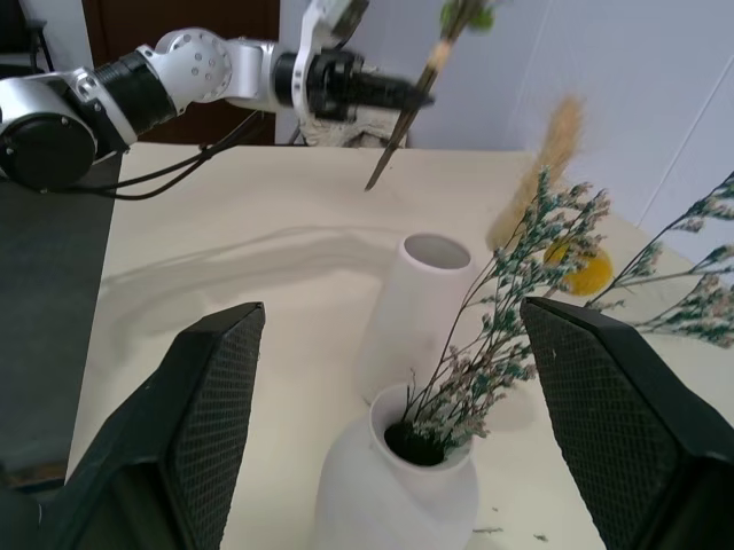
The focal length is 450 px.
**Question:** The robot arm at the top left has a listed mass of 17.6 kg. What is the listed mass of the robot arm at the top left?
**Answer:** 17.6 kg

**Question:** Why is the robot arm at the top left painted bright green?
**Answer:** It isn't green; it's white or silver and black.

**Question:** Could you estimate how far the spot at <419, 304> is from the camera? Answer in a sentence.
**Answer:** The camera sees the spot at <419, 304> at a depth of 316 mm.

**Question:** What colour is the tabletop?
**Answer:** Cream or off-white

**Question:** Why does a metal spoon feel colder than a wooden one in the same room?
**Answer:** Metal conducts heat away from your hand faster than wood does.

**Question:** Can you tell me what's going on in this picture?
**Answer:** Two dark gripper fingers frame a white vase of dried flowers on a pale table, while another robot arm holds a stem near a second vase.

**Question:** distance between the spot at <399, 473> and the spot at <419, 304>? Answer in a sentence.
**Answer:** The real-world distance between the spot at <399, 473> and the spot at <419, 304> is approximately 138 mm.

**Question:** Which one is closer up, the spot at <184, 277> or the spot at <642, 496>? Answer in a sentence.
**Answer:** Measured from the camera, the closer of the spot at <184, 277> and the spot at <642, 496> is the spot at <642, 496>.

